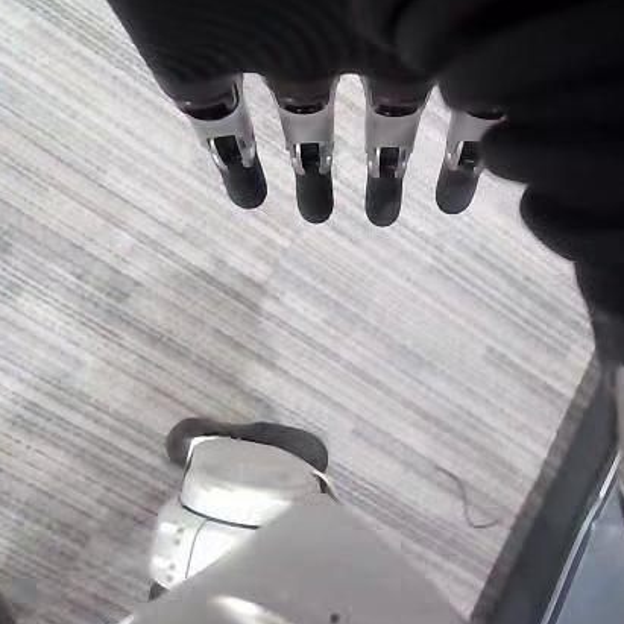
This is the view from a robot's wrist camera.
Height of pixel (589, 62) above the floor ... 21.1 inches
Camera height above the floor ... 22.7 inches
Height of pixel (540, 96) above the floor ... 20.8 inches
